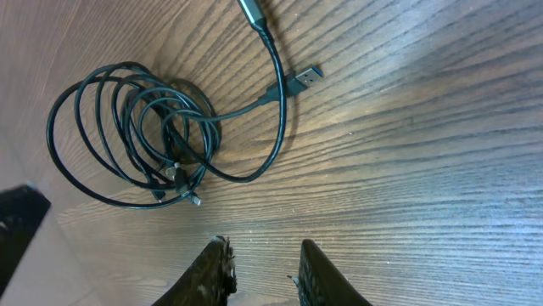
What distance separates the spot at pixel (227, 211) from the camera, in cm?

It's 28.3 centimetres away.

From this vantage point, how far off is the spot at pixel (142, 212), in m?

Roughly 0.399 metres from the viewpoint.

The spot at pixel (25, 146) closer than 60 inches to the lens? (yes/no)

Yes

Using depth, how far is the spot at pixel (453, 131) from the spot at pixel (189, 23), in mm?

Around 206 millimetres, point to point.

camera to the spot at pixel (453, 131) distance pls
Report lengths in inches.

5.8 inches.

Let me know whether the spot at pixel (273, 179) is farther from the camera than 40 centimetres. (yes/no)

No

